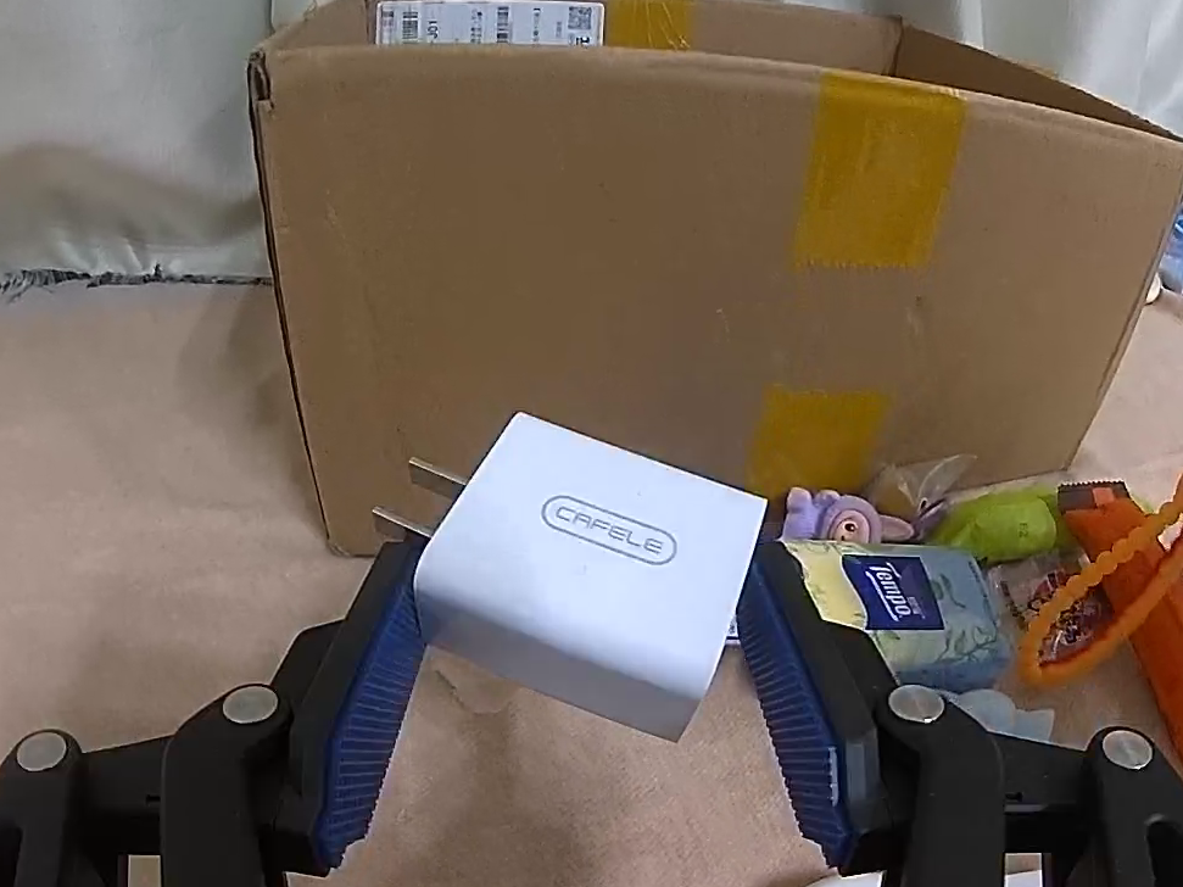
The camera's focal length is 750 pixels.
If claim one is that the cardboard box @ 762,250 is narrower than the white charger box @ 585,568 and claim two is that the cardboard box @ 762,250 is wider than the white charger box @ 585,568, which is mistaken, claim one or claim two? -> claim one
If the cardboard box @ 762,250 were laid flat and centered on top of the white charger box @ 585,568, would it overhang the edges? -> yes
